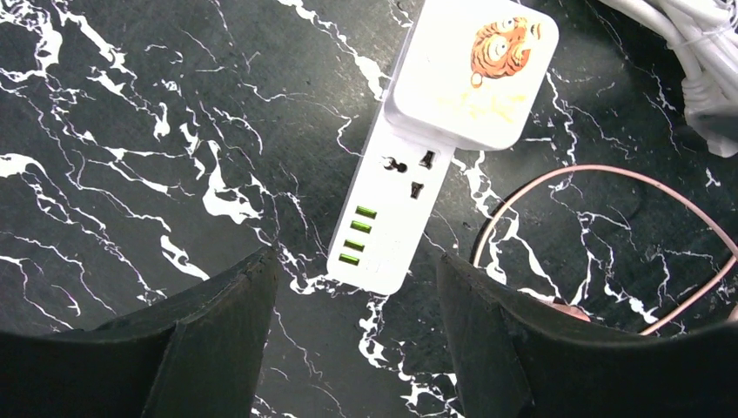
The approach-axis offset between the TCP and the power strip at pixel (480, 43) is 0.064 m.
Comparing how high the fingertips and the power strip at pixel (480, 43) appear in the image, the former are lower.
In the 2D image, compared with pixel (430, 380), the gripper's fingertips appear higher.
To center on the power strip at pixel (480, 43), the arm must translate right.
